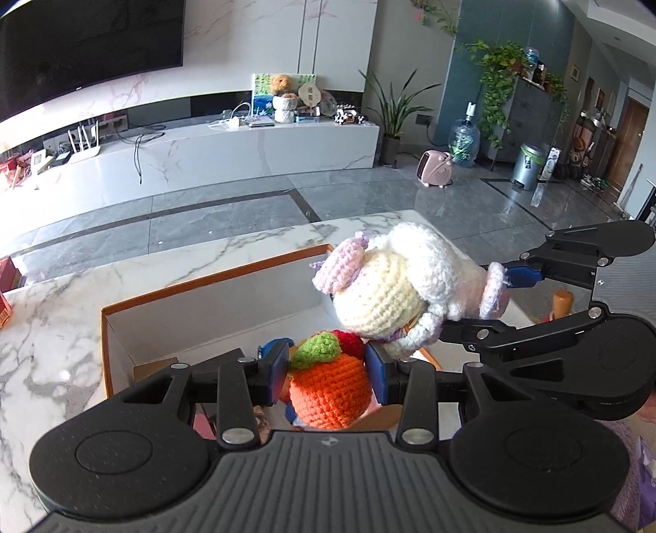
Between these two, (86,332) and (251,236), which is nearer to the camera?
(86,332)

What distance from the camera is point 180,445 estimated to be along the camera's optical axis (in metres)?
0.053

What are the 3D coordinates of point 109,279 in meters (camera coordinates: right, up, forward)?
(-0.398, -0.009, 0.452)

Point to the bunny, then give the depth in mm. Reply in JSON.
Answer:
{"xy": [393, 288], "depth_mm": 142}

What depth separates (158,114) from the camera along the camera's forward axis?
1438 mm

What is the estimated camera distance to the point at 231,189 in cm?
157.7

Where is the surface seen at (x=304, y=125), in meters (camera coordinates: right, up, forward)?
(-0.144, 0.865, 1.631)

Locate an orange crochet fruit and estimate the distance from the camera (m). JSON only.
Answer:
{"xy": [329, 389], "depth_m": 0.124}

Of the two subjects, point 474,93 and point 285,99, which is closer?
point 285,99

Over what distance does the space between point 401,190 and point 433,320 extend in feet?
5.808

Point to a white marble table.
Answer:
[48, 327]

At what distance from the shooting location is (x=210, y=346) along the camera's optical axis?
0.385 m

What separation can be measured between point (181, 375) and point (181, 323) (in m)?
0.293

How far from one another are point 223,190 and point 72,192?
90.5cm

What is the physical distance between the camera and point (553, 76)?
82.72 inches

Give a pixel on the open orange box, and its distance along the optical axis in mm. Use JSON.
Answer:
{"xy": [212, 283], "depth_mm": 332}

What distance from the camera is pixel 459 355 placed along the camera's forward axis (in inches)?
16.59

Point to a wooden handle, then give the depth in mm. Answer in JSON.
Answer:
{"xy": [561, 301], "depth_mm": 352}

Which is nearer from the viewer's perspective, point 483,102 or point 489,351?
point 489,351

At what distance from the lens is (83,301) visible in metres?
0.404

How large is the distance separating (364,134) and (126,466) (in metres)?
2.010

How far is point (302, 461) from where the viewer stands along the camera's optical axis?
0.174ft
